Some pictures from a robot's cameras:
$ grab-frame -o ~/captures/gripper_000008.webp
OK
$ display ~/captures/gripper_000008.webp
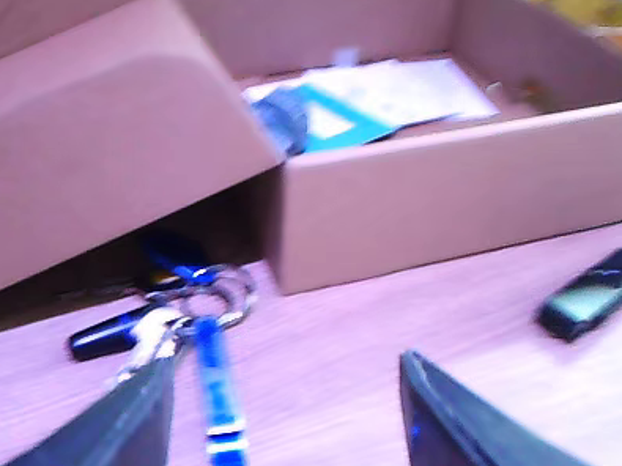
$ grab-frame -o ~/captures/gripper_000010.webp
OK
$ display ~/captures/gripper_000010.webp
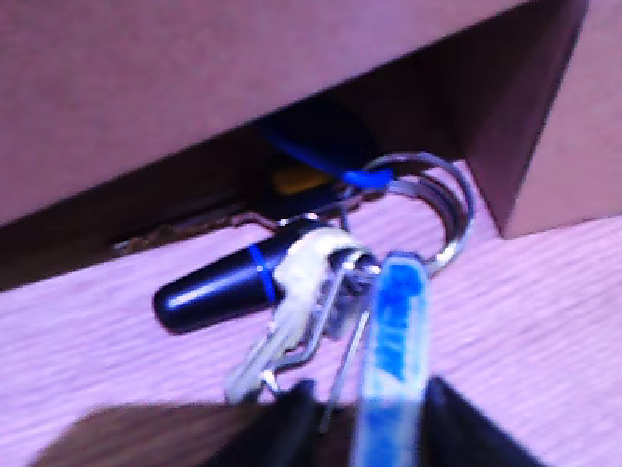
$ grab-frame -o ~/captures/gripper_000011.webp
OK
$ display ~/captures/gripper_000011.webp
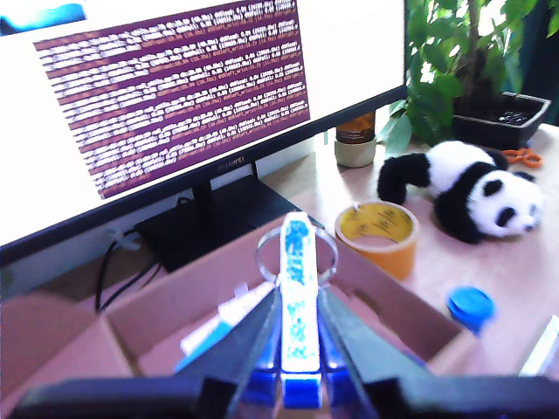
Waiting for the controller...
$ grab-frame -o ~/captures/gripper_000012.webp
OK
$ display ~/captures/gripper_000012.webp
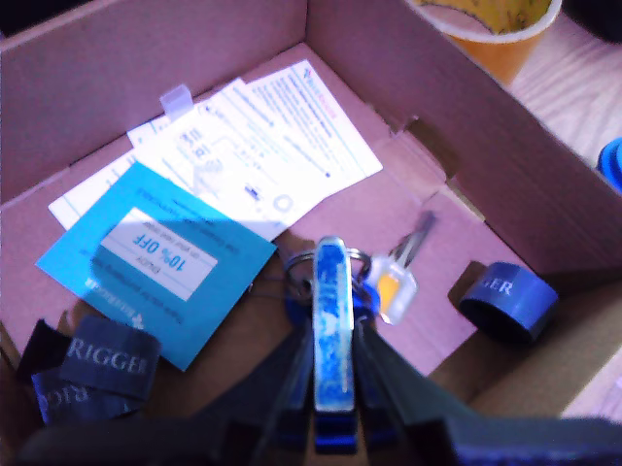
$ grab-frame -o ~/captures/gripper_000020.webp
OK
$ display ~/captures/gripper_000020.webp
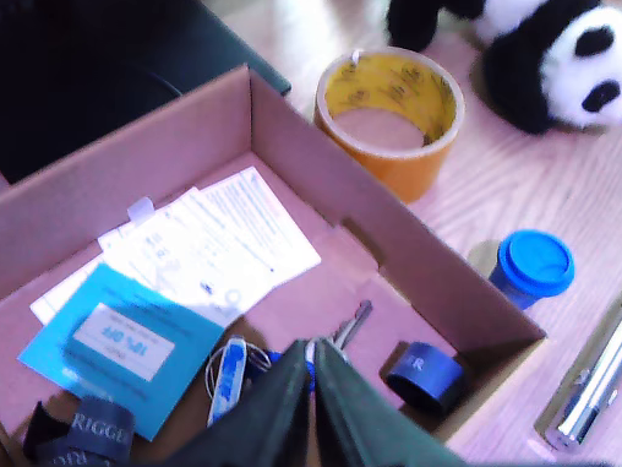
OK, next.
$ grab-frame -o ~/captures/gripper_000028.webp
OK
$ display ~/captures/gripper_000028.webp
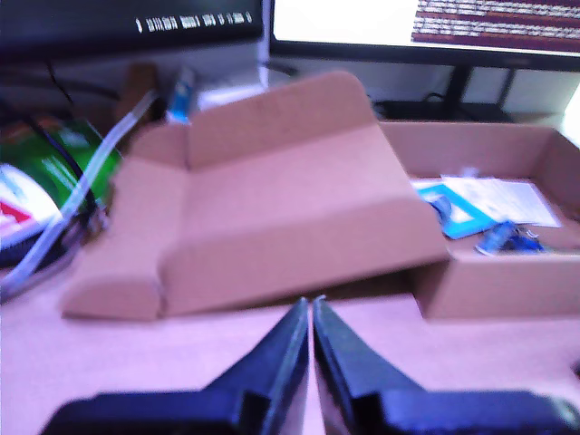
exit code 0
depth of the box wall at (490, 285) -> Looks like 28.3 cm.
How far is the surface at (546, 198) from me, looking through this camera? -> That's 45.3 cm.
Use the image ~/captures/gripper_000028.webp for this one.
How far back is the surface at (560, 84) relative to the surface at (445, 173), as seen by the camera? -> About 17.8 cm.
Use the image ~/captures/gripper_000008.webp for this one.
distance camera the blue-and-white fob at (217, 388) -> It's roughly 25.1 cm from the lens.
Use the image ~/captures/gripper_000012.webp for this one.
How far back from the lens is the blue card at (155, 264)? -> Looks like 18.6 cm.
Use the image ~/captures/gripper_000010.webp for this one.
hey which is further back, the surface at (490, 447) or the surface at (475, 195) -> Farther: the surface at (475, 195)
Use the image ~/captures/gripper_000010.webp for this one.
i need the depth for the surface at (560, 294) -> Depth: 15.2 cm.
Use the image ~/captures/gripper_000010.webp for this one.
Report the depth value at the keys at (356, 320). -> That's 14.6 cm.
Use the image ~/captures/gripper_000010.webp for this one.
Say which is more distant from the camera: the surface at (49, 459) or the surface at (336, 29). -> It would be the surface at (49, 459).
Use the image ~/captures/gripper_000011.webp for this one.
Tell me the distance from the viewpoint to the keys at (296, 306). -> Around 11.7 cm.
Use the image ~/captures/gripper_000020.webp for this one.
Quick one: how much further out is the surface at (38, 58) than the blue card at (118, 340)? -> It's 9.2 cm farther away.
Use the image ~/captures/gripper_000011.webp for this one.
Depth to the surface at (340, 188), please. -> Estimated at 57.8 cm.
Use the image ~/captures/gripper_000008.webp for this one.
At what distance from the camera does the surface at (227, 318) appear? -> Approximately 29.0 cm.
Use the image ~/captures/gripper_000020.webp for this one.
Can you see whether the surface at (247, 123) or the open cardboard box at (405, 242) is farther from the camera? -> Probably the surface at (247, 123).
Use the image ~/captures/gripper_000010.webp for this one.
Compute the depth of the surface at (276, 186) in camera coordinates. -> Roughly 16.1 cm.
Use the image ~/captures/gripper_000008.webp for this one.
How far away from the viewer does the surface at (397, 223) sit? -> It's about 30.1 cm away.
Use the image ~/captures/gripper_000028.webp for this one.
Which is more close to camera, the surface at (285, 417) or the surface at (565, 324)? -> The surface at (285, 417) is nearer.
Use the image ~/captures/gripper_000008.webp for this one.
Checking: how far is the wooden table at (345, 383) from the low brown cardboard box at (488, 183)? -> Just about 10.6 cm.
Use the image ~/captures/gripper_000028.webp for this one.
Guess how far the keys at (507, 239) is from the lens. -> Maybe 37.7 cm.
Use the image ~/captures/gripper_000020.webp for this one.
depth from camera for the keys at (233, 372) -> It's 25.6 cm away.
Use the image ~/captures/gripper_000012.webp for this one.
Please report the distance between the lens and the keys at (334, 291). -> 11.9 cm, roughly.
